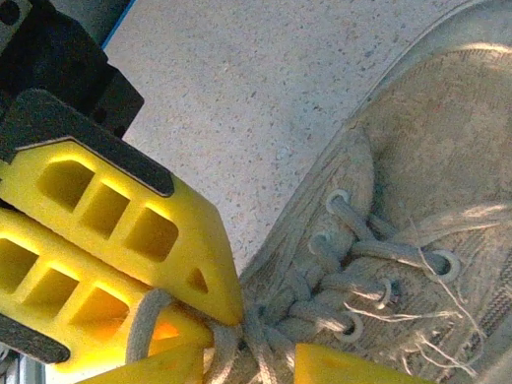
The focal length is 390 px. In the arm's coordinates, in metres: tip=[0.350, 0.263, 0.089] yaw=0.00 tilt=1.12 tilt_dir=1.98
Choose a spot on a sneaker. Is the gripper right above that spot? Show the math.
Sneaker: at (408, 257)
Spot straight below the gripper: (263, 365)
Gap right in the picture ≈ 0.035 m
Gap up in the picture ≈ 0.026 m
Picture right, in the arm's axes = (cos(yaw), sin(yaw)) = (cos(0.00), sin(0.00)) = (1.000, 0.000)
Picture up, in the arm's axes = (-sin(yaw), cos(yaw)) = (0.000, 1.000)
Move = gap right × picture right + gap up × picture up = 0.035 × (1.000, 0.000) + 0.026 × (0.000, 1.000) = (0.035, 0.026) m
Goal = tip + move = (0.350, 0.263) + (0.035, 0.026) = (0.385, 0.289) m
Length of the move = √(0.035² + 0.026²) = 0.044 m
Lined up (within 0.02 m)? 0.044 ≥ 0.02, so no
